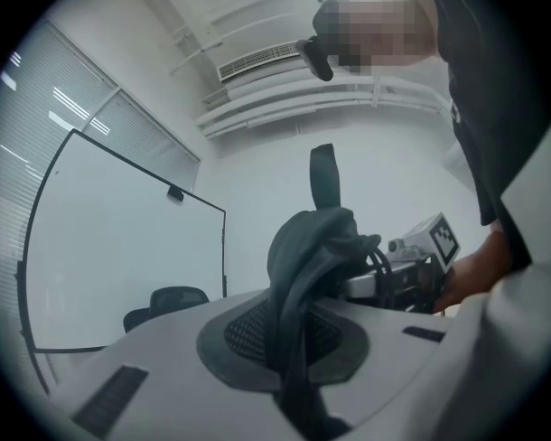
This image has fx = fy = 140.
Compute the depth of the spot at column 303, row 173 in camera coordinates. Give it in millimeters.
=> 1282
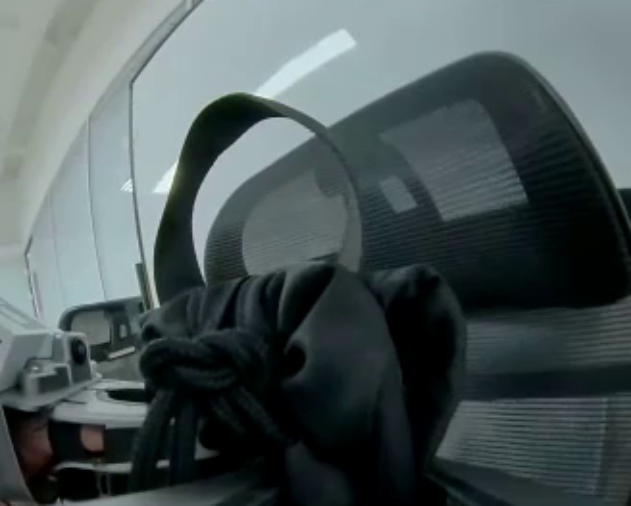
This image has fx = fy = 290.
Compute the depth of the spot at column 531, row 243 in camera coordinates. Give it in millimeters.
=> 139
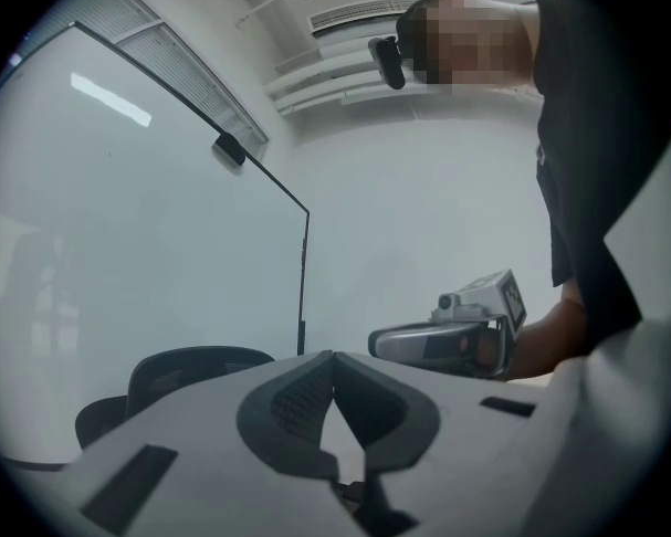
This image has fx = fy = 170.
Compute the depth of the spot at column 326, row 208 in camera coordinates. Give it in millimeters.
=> 1029
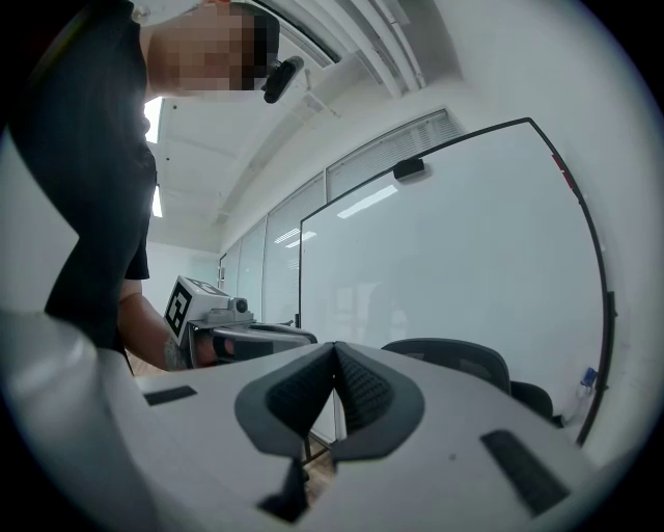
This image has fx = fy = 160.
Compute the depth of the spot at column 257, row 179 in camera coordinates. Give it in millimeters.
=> 2557
